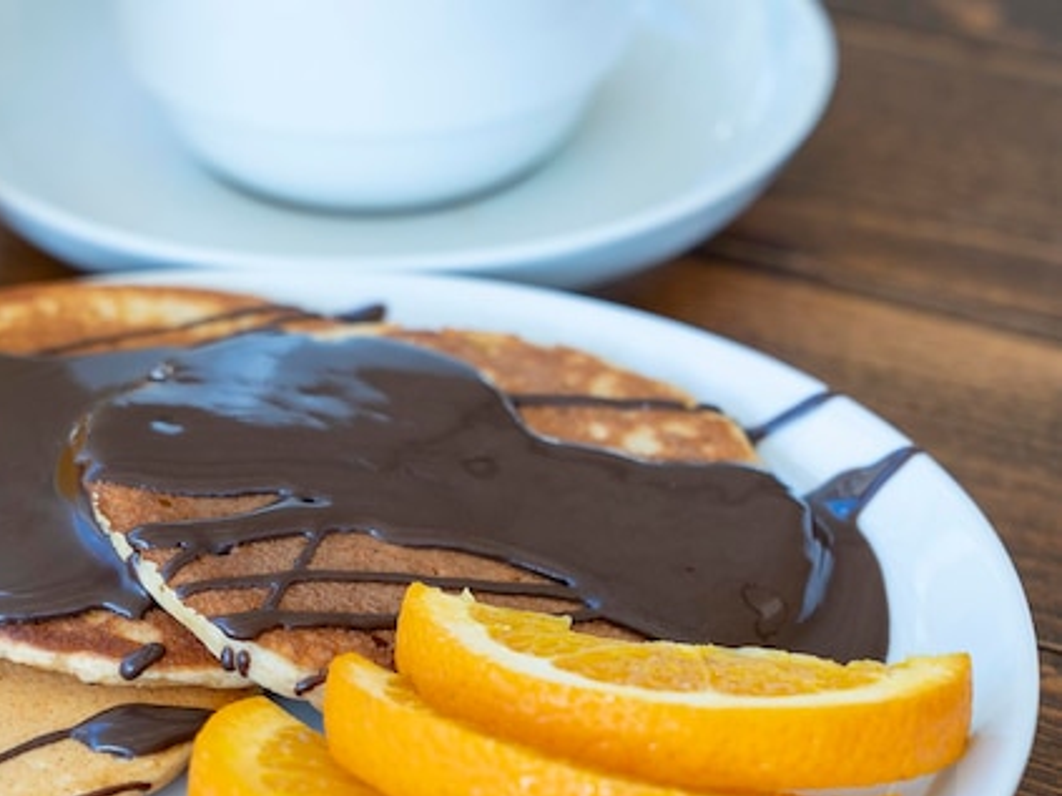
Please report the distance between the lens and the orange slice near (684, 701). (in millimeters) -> 357mm.
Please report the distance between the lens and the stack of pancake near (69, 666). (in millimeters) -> 403mm.
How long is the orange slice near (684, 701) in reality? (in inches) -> 2.9in.
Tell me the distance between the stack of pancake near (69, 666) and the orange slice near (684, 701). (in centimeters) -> 9.2cm.
